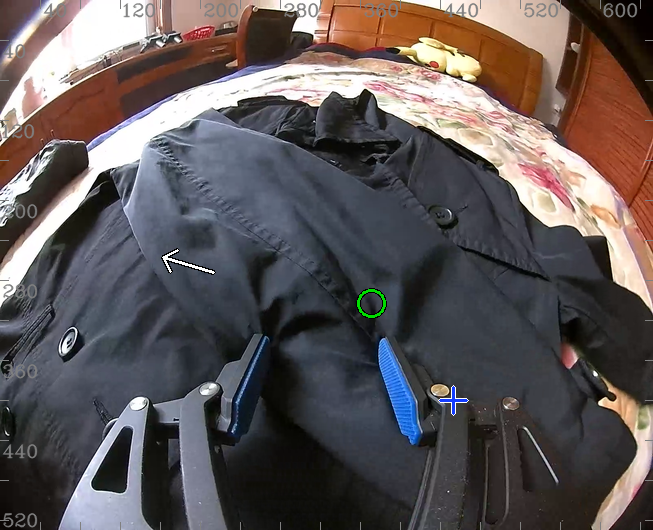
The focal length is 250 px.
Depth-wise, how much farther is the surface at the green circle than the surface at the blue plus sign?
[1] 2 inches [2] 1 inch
[1]
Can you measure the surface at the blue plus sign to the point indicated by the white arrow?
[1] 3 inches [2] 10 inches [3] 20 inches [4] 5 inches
[4]
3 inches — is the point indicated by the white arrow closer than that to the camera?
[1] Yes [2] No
[2]
